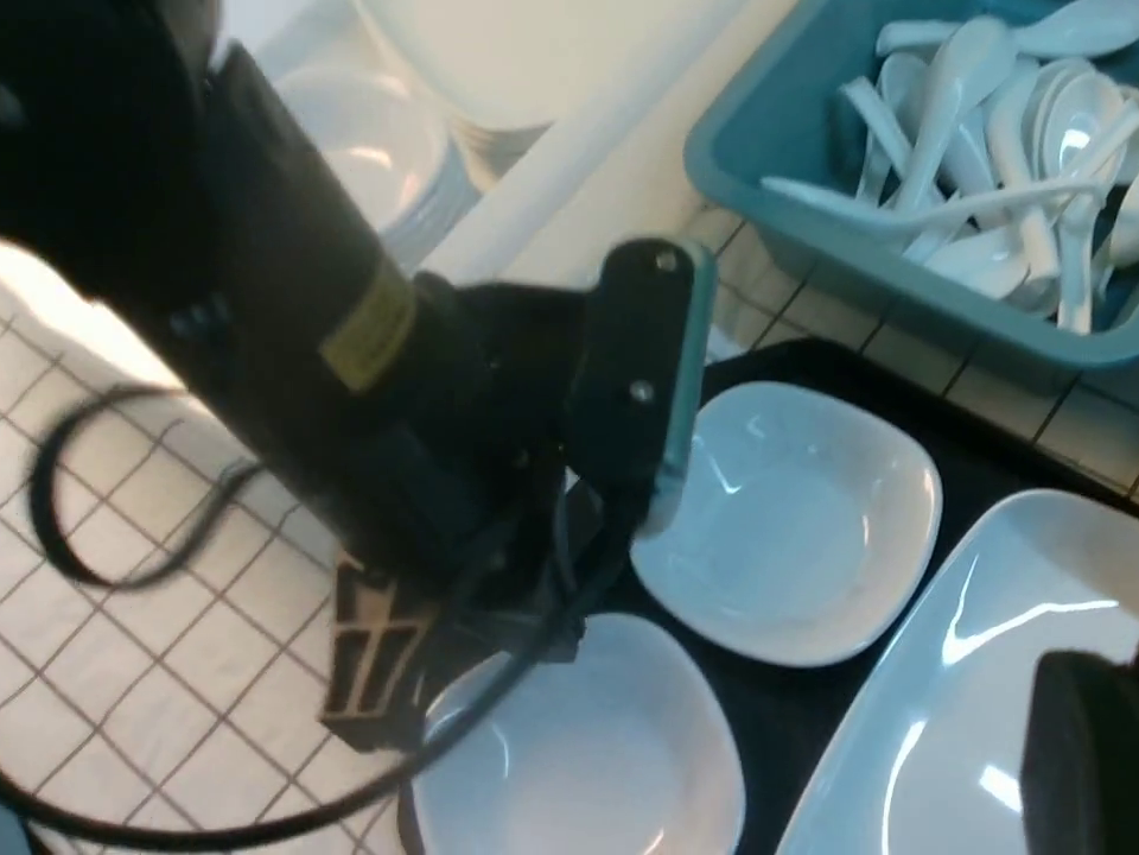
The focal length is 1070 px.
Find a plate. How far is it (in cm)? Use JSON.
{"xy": [782, 565], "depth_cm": 47.9}
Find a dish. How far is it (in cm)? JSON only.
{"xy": [592, 773], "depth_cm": 44.6}
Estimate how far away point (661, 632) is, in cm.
45.6
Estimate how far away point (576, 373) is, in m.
0.302
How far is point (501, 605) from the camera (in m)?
0.313
